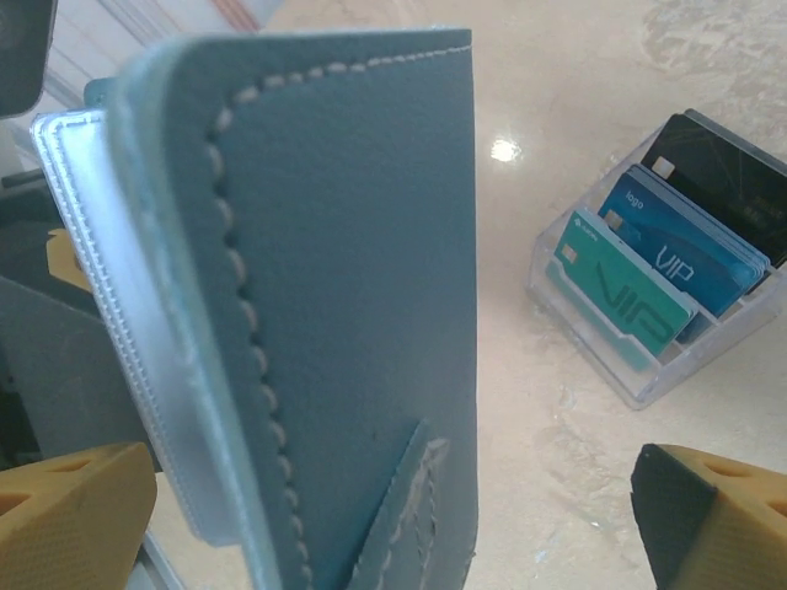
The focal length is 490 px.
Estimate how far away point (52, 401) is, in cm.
11.0
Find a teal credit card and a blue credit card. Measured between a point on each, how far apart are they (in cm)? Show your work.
Teal credit card: at (643, 306), depth ≈ 25.7 cm
Blue credit card: at (695, 252), depth ≈ 24.4 cm
Difference in the image plane ≈ 3.4 cm
Depth difference = 25.7 − 24.4 = 1.3 cm
Straight-line distance = √(difference in the image plane² + depth difference²) = √(3.4² + 1.3²) = 3.6 cm
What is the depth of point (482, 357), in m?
0.32
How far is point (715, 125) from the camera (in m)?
0.25
